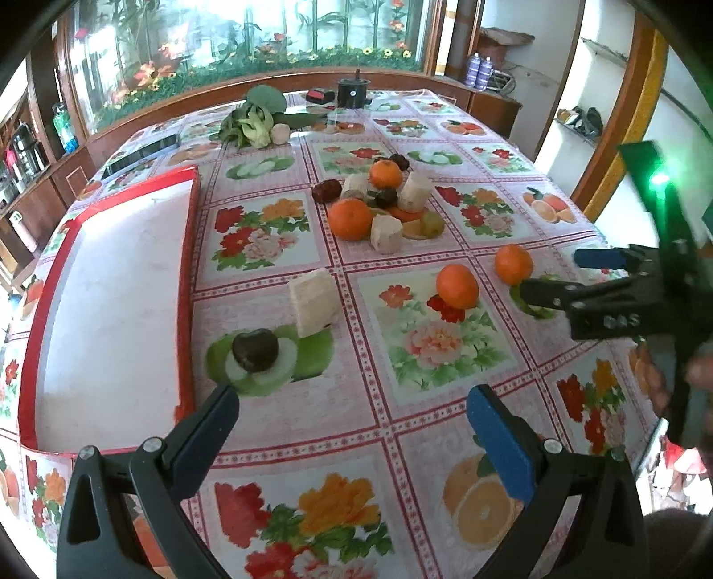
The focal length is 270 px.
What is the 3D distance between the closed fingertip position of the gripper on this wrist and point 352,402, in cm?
3.2

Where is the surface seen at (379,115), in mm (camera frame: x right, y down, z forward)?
(51, -367, 430)

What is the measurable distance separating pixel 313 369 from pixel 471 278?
0.125m

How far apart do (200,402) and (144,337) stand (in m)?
0.074

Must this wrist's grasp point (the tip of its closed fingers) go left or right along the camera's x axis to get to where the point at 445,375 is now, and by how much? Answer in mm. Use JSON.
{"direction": "right", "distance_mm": 61}

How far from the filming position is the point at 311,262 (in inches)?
8.37

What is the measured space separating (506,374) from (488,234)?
5.95 inches

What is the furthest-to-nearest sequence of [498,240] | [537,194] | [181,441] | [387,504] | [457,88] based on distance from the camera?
[457,88], [537,194], [498,240], [387,504], [181,441]

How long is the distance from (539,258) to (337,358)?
23.2cm

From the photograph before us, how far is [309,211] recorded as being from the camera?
0.811ft

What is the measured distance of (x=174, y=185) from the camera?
253 millimetres

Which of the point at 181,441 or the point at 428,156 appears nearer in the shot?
the point at 181,441

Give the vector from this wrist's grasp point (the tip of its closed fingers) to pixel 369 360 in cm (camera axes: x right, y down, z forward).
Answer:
(1.1, -0.1, 4.0)

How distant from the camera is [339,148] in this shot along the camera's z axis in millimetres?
327

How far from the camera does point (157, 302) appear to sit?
18.0cm

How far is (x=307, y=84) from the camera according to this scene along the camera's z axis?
36.61 inches

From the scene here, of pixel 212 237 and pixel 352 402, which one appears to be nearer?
pixel 352 402

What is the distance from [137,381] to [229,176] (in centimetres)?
25.5

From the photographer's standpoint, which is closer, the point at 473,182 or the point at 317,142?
the point at 473,182

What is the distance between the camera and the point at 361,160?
0.312 metres

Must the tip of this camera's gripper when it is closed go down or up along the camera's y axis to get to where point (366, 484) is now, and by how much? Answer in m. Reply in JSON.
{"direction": "down", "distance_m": 0.062}

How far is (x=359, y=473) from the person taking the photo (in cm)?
13.0

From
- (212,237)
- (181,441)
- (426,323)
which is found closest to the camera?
(181,441)

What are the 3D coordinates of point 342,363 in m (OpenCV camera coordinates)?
(-0.006, 0.036, 0.169)

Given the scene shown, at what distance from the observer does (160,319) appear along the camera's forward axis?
0.172 metres

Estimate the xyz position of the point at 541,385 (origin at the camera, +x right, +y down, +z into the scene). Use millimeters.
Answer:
(140, 58, 160)

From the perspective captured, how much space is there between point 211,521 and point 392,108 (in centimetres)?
66.5
